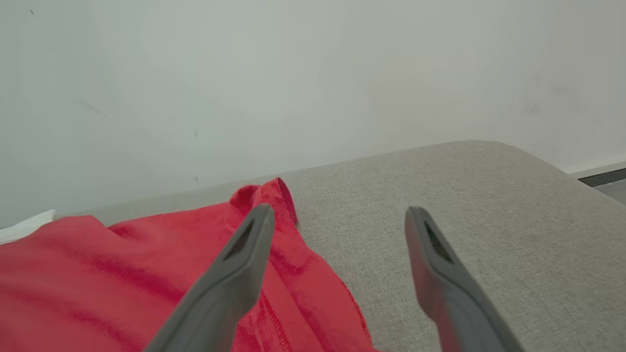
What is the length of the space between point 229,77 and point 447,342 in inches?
23.99

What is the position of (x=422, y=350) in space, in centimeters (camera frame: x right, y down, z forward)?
(6.2, 9.9, 18.7)

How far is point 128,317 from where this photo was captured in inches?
9.04

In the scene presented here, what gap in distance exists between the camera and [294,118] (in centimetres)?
66.4

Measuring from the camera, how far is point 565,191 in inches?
12.32

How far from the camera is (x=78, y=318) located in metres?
0.23

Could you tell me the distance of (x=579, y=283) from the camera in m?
0.21

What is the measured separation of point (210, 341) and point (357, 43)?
2.015 ft

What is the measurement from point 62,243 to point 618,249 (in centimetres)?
45.6

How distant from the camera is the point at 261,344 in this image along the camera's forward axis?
7.43 inches

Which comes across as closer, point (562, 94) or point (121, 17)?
point (121, 17)

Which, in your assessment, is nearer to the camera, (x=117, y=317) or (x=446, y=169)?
(x=117, y=317)

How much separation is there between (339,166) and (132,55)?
41.2 centimetres

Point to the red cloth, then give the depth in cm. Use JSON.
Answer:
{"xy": [43, 305], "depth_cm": 24.5}

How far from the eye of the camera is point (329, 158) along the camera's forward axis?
71.3 cm

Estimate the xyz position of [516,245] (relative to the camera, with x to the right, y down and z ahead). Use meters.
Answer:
(0.158, 0.055, 0.249)

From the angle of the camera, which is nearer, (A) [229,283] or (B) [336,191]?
(A) [229,283]

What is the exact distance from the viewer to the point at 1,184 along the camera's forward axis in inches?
25.79
